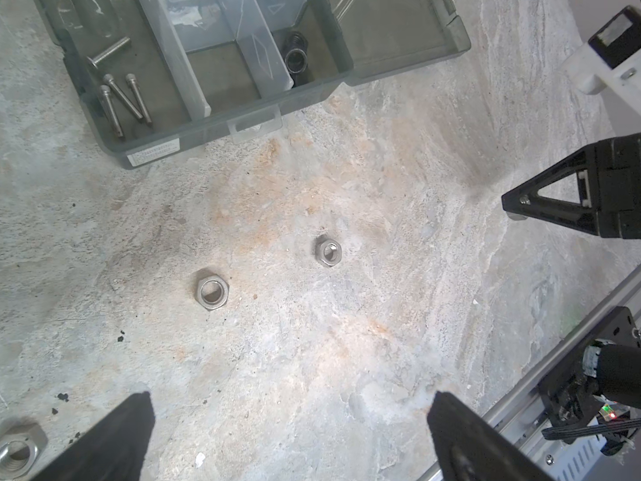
Query: If the robot's leftward approach in the camera view was meant to end in line with the silver nut at [14, 454], which error did it make, stopped short or overshot?
Result: stopped short
Query: Going to the silver nut at [14, 454] after the thin screw at [124, 41], would the gripper head right or left?
Result: left
